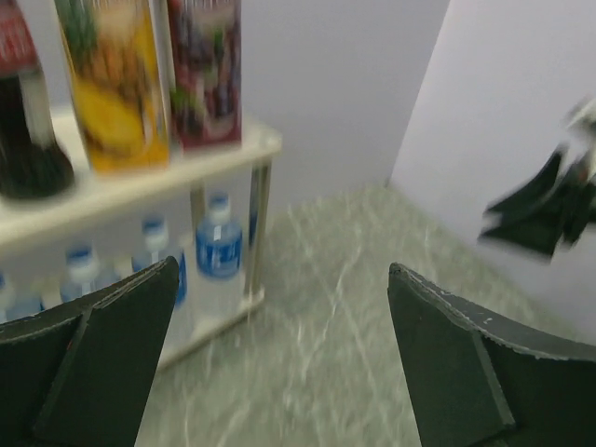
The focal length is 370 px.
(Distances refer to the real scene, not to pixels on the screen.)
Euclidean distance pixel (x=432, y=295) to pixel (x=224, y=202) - 38 centimetres
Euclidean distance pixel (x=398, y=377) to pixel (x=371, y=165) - 58 centimetres
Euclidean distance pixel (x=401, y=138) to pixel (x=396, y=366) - 63 centimetres
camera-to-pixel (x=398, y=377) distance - 61 centimetres
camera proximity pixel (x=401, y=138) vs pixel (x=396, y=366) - pixel (x=396, y=366)
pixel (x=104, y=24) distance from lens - 27 centimetres
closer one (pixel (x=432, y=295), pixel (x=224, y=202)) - pixel (x=432, y=295)
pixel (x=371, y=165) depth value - 101 centimetres
